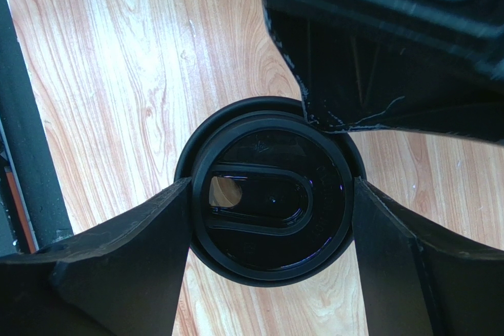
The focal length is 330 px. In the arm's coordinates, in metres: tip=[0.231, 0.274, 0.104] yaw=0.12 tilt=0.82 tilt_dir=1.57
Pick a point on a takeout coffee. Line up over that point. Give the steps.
Takeout coffee: pixel (271, 198)
Where the gripper would land: (269, 188)
Error right in the picture: about 0.001 m
Error up in the picture: about -0.003 m
Picture right, in the arm's axes = (cos(yaw), sin(yaw)) = (cos(0.12), sin(0.12)) = (0.993, 0.120)
Picture up, in the arm's axes = (-sin(yaw), cos(yaw)) = (-0.120, 0.993)
Move = error right * picture right + error up * picture up = 0.001 * (0.993, 0.120) + (-0.003) * (-0.120, 0.993) = (0.001, -0.003) m
Target = tip + move = (0.231, 0.274) + (0.001, -0.003) = (0.232, 0.271) m
Distance to move = sqrt(0.001^2 + (-0.003)^2) = 0.003 m
Lined up to begin with (within 0.02 m)? 0.003 < 0.02, so yes
